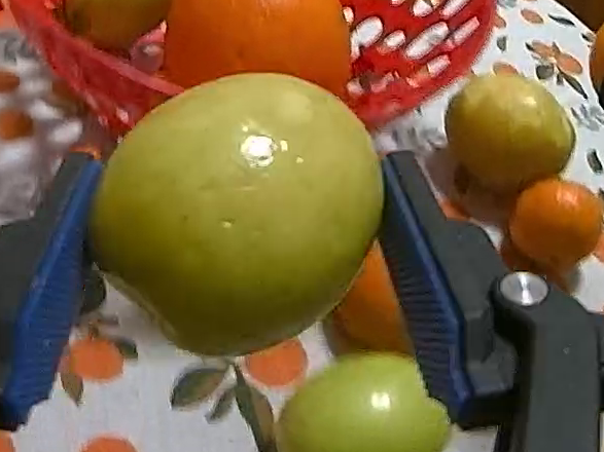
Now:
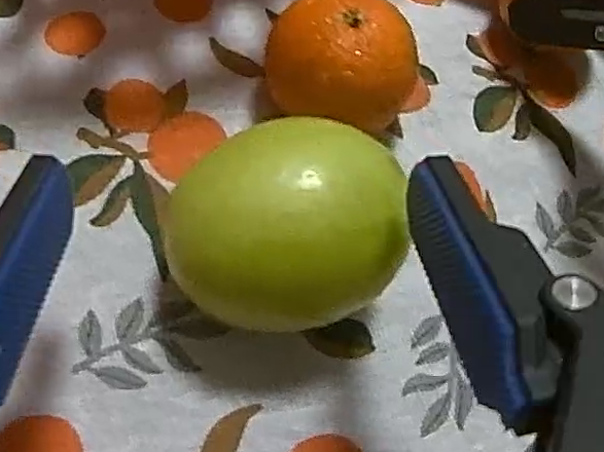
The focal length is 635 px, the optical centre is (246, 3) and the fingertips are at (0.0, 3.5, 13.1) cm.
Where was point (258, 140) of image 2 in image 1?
[341, 371]
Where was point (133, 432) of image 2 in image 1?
out of view
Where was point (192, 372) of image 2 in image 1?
out of view
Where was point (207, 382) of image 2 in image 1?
out of view
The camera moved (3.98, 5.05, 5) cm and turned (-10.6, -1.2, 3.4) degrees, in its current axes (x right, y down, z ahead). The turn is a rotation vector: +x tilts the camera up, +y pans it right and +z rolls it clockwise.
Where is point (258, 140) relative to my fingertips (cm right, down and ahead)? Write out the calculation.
Same point in image 1: (341, 371)
Lens distortion: too large to triangulate
Depth by eye ≈ 13.8 cm
Right of the camera = (x - centre x) * depth / focal length = (258 - 246) * 13.8 / 635 = 0.3 cm
Down from the camera = (y - centre y) * depth / focal length = (140 - 3) * 13.8 / 635 = 3.0 cm
Offset = (right, down, depth) - fingertips = (0.3, 3.0, 13.8) - (0.0, 3.5, 13.1) = (0.3, -0.5, 0.7) cm
Between the fingers? maybe
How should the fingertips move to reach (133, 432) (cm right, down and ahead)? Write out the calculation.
Same point in image 1: out of view, so can't triangulate
Depth by eye ≈ 12.2 cm
Right of the camera ≈ -2.7 cm
Down from the camera ≈ 10.1 cm
Offset = (right, down, depth) - fingertips = (-2.7, 10.1, 12.2) - (0.0, 3.5, 13.1) = (-2.7, 6.6, -0.9) cm
Between the fingers? no
